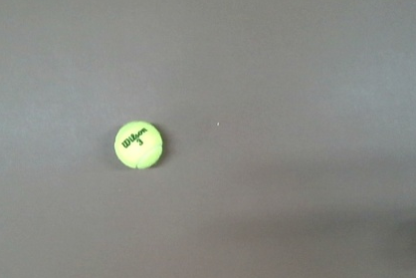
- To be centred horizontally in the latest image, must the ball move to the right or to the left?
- Right
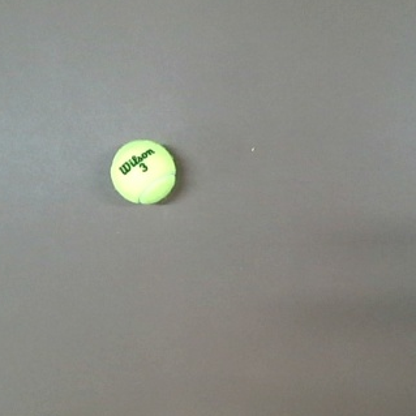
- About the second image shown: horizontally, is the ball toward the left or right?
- Left
